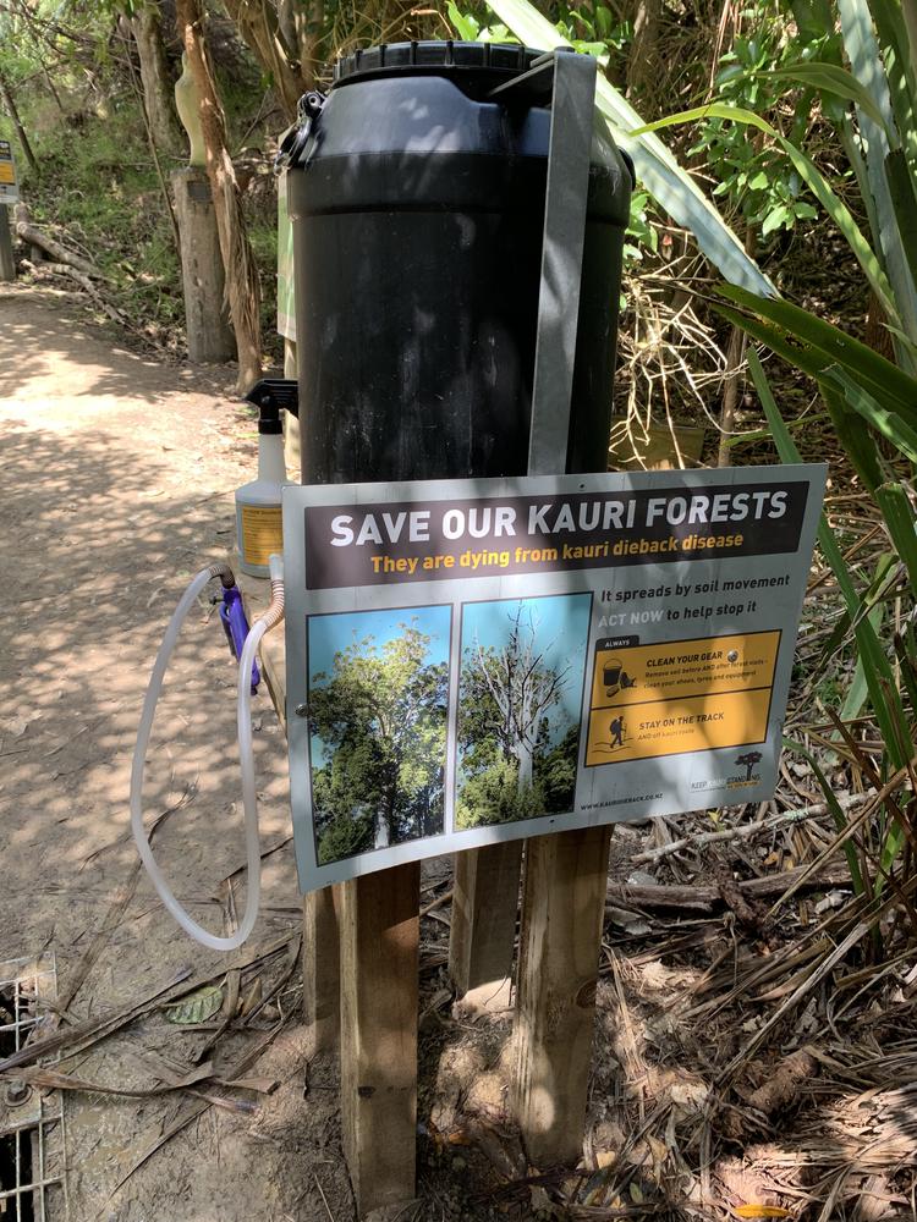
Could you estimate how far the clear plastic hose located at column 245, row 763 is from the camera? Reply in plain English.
The camera is 1.63 m from the clear plastic hose located at column 245, row 763.
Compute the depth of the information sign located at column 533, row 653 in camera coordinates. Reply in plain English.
1.60 m.
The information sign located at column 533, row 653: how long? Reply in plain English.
I make the information sign located at column 533, row 653 about 0.65 m.
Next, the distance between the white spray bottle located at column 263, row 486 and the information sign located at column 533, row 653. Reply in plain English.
approx 0.59 m
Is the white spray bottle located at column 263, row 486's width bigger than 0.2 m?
Nope.
